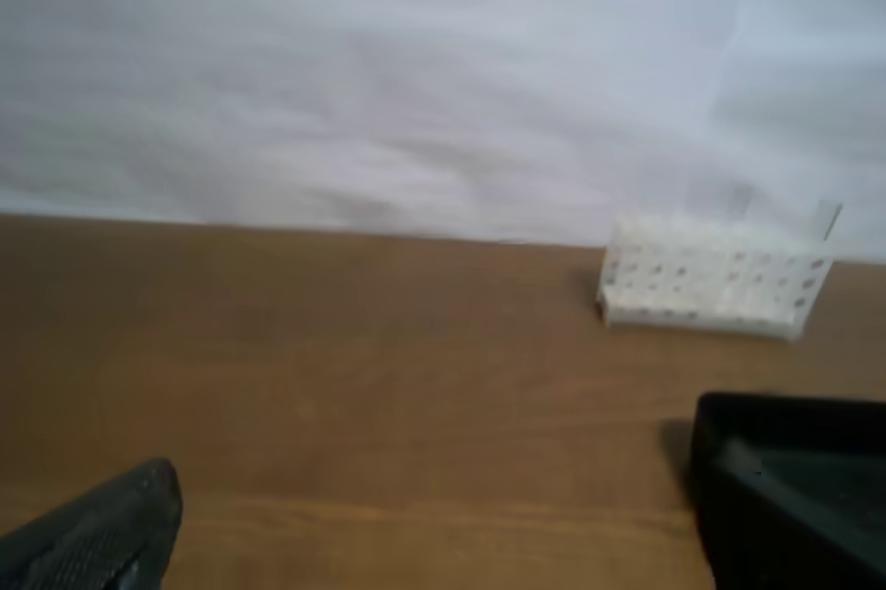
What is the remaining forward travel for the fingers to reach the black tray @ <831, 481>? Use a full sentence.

The along-axis distance from the fingertips to the black tray @ <831, 481> works out to 0.182 metres.

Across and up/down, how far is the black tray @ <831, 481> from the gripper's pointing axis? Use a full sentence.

To center the black tray @ <831, 481> on the tool axis, the gripper moves 0.245 metres to the right and 0.178 metres down.

